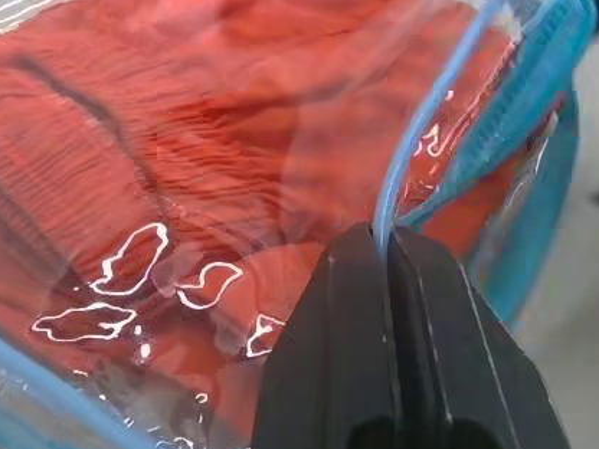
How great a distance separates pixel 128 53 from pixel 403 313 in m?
0.144

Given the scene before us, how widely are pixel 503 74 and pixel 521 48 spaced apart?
10 millimetres

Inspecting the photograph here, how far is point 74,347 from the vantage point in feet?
0.446

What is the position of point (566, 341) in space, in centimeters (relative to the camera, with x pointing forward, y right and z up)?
(15.9, 7.7, -3.4)

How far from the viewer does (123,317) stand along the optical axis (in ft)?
0.453

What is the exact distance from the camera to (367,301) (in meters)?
0.070

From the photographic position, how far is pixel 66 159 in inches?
6.16

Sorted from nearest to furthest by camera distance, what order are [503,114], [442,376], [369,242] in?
1. [442,376]
2. [369,242]
3. [503,114]

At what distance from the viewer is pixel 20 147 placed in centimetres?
16.0

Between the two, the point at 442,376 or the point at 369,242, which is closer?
the point at 442,376

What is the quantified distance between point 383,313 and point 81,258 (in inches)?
3.94

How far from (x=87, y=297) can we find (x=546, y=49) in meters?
0.125

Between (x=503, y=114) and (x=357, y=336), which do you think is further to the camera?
(x=503, y=114)

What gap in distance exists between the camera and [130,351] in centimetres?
13.3

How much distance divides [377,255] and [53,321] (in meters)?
0.093

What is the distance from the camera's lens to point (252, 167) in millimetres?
153

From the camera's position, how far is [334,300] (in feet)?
0.231

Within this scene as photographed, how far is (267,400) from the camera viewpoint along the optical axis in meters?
0.062

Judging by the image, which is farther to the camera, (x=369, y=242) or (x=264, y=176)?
(x=264, y=176)

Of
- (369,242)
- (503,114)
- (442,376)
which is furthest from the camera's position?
(503,114)

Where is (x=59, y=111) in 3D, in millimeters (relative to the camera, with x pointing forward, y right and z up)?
(166, -68, 33)

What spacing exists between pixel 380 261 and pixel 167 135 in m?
0.099

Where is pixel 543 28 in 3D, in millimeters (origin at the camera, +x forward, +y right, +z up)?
(130, 58, 47)
